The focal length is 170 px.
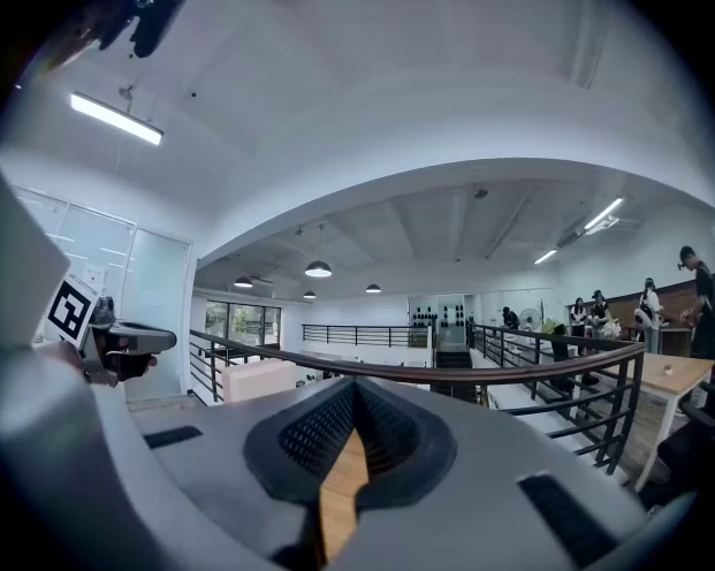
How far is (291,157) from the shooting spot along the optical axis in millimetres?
1592

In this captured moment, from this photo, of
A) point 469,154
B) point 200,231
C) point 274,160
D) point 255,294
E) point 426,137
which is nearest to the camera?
point 469,154

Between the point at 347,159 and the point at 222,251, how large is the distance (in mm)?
2037

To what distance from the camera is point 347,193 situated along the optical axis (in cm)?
118.1

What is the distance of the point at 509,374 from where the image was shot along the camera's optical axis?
0.602 meters

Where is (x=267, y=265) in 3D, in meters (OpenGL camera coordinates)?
(-3.422, 0.784, -6.217)

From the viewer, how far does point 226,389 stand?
16.96 inches

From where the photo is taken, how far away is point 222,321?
209.07 inches

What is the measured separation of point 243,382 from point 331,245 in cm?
493.4

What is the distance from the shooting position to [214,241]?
2069 millimetres

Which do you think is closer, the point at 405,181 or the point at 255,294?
the point at 405,181

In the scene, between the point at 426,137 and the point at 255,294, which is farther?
the point at 255,294

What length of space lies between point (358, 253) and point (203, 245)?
4.354 m

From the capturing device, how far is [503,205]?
284.2 cm

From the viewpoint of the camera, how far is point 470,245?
490.5cm

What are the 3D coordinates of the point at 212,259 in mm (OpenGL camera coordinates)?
(-2287, 427, -2284)

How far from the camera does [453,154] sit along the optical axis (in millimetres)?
849

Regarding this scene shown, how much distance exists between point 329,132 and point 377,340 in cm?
682.5

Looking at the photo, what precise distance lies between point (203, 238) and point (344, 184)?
2668mm

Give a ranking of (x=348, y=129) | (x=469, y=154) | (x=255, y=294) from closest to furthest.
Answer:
1. (x=469, y=154)
2. (x=348, y=129)
3. (x=255, y=294)

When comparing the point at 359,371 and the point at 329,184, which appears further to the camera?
the point at 329,184

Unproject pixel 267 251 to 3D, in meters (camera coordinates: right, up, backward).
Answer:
(-2.836, 1.088, -5.127)

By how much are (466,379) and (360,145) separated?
171.3 centimetres
